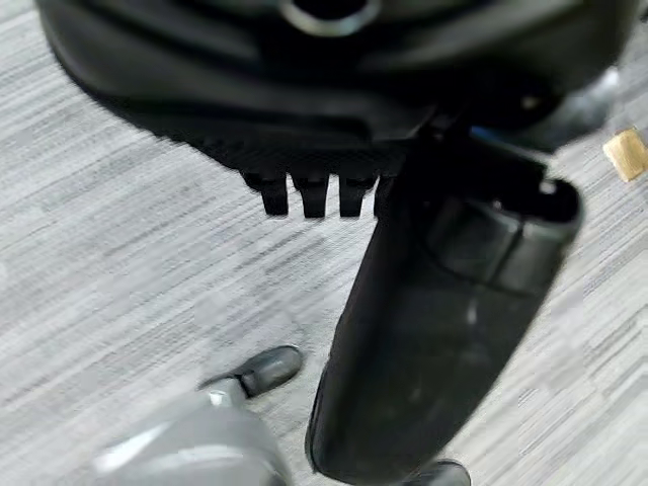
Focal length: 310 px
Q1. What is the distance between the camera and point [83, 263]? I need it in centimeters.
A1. I'd say 53.9 centimeters.

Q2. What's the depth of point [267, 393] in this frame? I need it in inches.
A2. Roughly 21.7 inches from the viewpoint.

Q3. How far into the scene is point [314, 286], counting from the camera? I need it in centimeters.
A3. Roughly 58.1 centimeters from the viewpoint.

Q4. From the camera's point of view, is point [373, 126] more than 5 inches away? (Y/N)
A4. N.

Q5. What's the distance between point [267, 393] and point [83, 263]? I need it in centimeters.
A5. My estimate is 39.5 centimeters.

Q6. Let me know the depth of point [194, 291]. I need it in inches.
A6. That's 21.8 inches.

